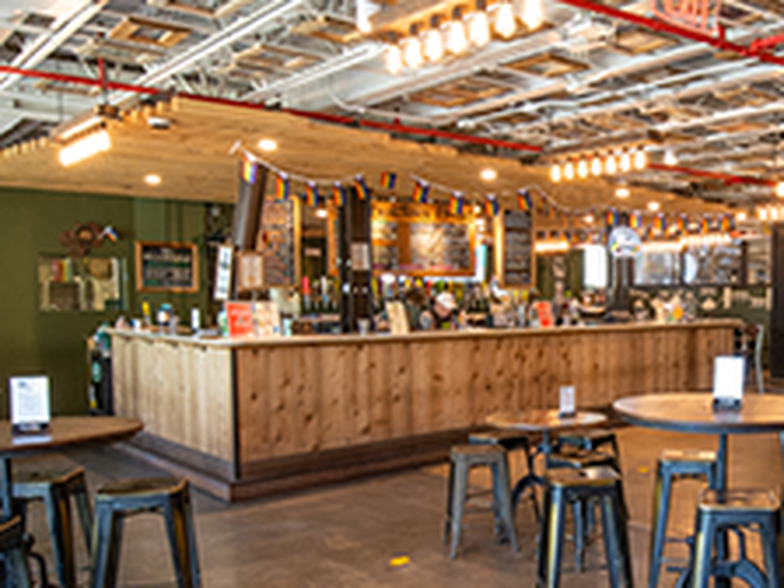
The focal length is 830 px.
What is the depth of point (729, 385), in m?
3.948
